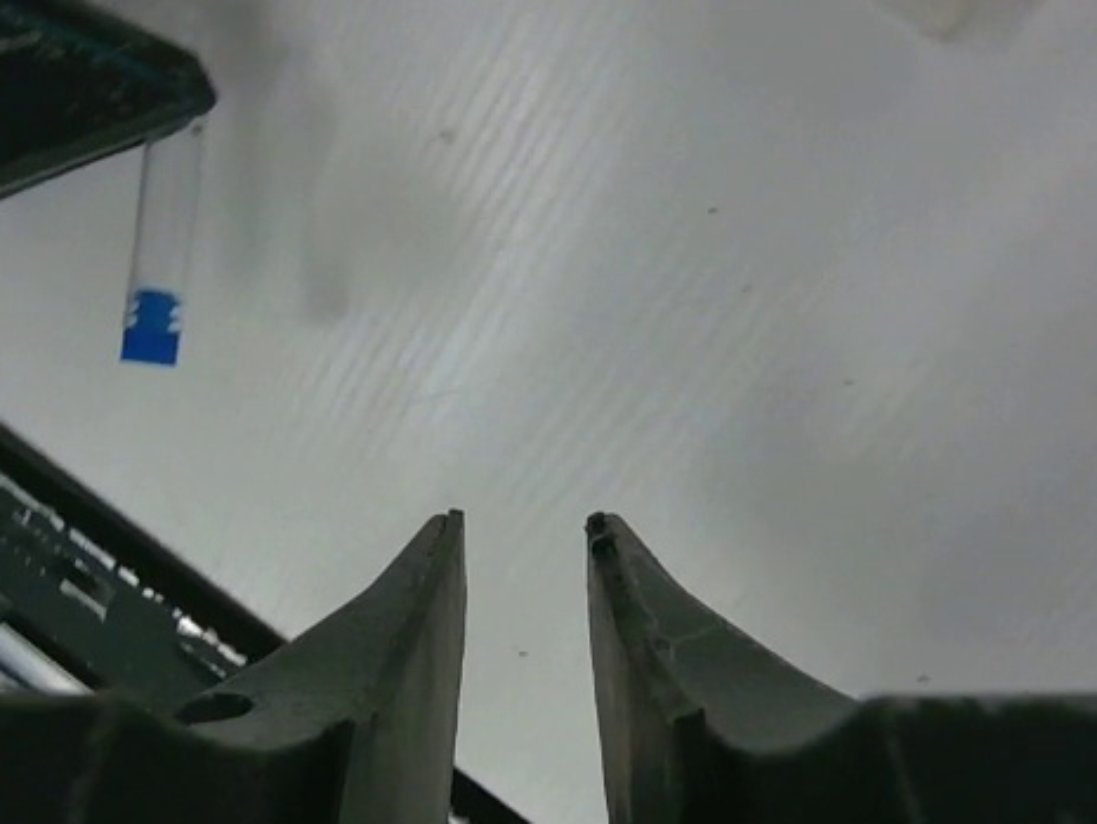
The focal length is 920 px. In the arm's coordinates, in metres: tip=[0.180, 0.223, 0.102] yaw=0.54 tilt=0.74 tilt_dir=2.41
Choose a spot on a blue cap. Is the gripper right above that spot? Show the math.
Blue cap: pixel (152, 336)
Where the gripper would land: (620, 426)
Gap right in the image ≈ -0.100 m
Gap up in the image ≈ 0.025 m
Image right, in the arm's axes = (cos(yaw), sin(yaw)) = (cos(0.54), sin(0.54)) = (0.858, 0.514)
Image up, in the arm's axes = (-sin(yaw), cos(yaw)) = (-0.514, 0.858)
Move = gap right × image right + gap up × image up = -0.100 × (0.858, 0.514) + 0.025 × (-0.514, 0.858) = (-0.099, -0.030) m
Target = tip + move = (0.180, 0.223) + (-0.099, -0.030) = (0.081, 0.193) m
Length of the move = √((-0.099)² + (-0.030)²) = 0.103 m
Lined up (within 0.02 m)? 0.103 ≥ 0.02, so no
